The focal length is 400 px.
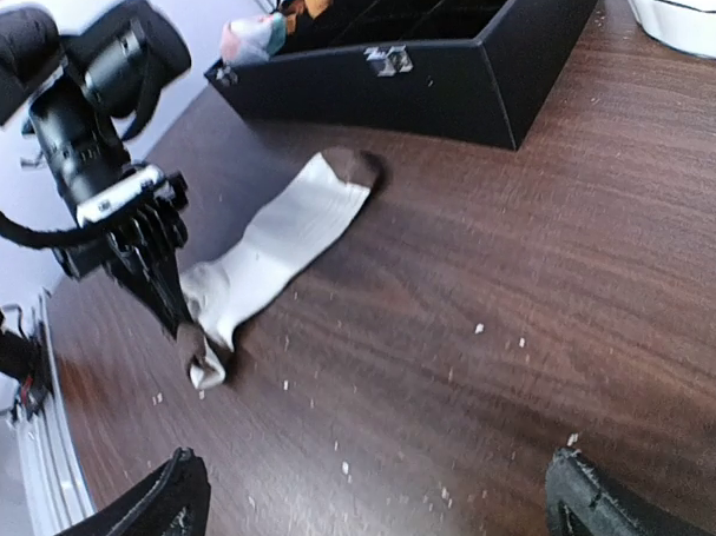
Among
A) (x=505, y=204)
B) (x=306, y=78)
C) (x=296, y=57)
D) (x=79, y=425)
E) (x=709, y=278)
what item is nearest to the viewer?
(x=709, y=278)

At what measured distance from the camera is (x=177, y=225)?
17.7 centimetres

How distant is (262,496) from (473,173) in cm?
21.7

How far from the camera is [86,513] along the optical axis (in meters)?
0.24

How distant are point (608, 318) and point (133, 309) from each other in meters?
0.39

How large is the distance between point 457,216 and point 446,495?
0.14 metres

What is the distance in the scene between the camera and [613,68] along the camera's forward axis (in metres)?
0.21

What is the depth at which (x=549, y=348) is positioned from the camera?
155 millimetres

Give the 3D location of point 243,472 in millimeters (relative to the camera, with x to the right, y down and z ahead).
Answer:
(-64, 114, 197)

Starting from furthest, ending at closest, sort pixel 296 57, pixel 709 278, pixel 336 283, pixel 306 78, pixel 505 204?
pixel 306 78, pixel 296 57, pixel 336 283, pixel 505 204, pixel 709 278

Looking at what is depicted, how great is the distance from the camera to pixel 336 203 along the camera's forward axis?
26.7 centimetres

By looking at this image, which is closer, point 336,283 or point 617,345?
point 617,345

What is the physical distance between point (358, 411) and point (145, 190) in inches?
5.89

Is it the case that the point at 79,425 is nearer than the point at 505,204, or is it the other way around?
the point at 505,204

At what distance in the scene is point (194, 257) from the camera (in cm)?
33.4

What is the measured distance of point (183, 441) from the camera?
231mm

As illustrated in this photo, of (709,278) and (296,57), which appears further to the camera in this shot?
(296,57)

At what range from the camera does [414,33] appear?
0.820 ft

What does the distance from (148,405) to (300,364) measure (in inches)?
5.85

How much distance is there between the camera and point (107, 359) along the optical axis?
334mm

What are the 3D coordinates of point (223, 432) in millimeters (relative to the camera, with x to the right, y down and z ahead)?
(-81, 99, 218)

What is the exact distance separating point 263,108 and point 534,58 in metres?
0.28

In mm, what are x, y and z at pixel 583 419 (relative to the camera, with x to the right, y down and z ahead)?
(88, 60, 132)
